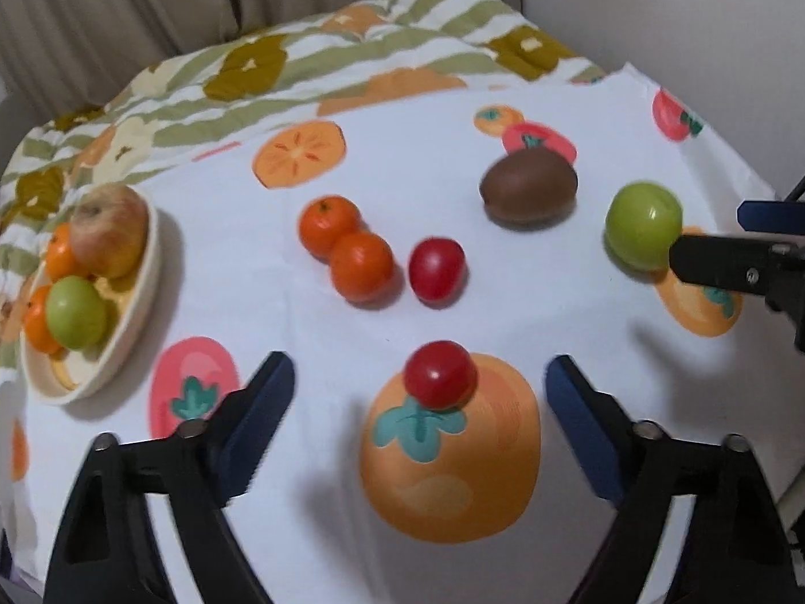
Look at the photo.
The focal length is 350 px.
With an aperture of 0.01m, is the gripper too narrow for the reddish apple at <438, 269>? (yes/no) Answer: yes
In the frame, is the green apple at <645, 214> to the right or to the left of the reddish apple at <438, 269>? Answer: right
